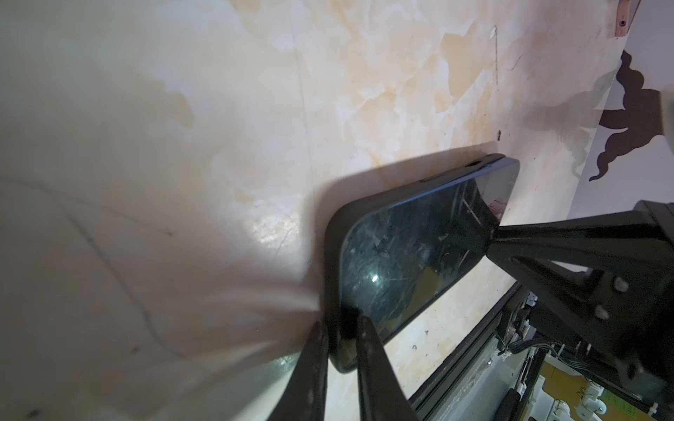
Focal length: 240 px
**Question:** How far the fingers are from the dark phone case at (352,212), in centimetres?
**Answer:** 4.9

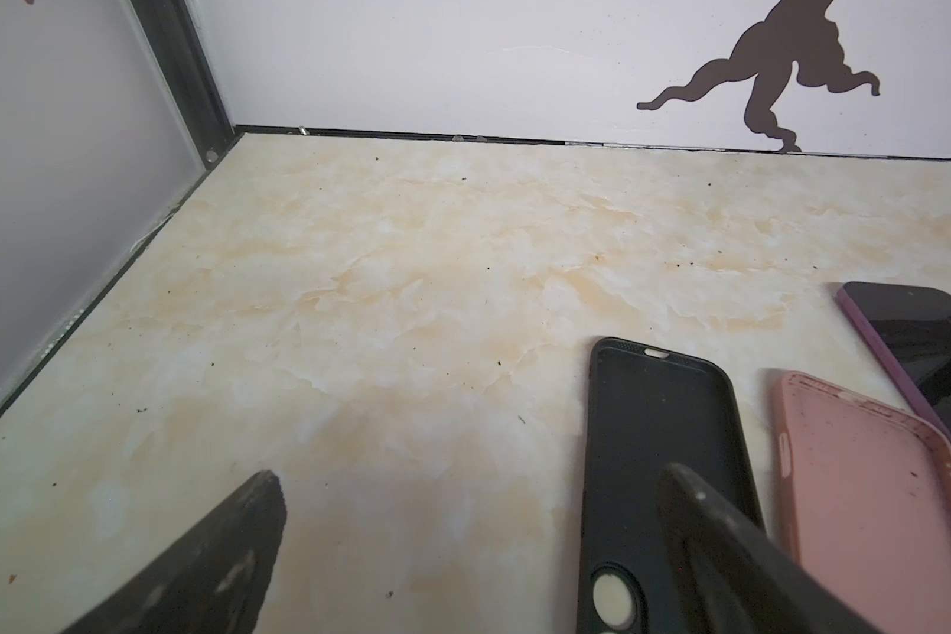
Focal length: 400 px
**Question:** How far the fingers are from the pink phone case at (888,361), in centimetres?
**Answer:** 29.0

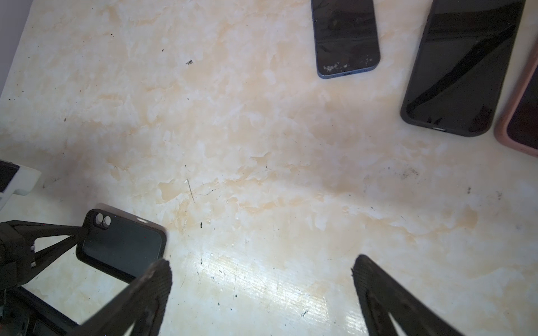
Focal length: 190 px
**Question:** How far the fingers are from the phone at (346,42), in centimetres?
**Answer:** 25.2

